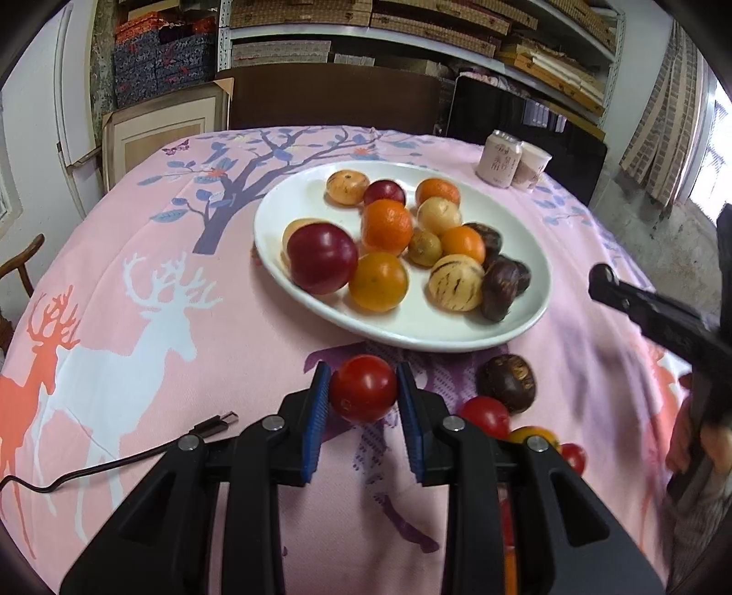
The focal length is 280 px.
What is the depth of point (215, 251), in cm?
21.7
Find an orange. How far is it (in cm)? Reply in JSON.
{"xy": [387, 219], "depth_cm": 19.8}
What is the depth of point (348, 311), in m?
0.18
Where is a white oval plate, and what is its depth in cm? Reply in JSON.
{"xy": [415, 325], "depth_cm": 18.3}
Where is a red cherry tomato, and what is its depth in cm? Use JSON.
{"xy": [362, 393], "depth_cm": 10.6}
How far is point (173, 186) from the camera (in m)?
0.29
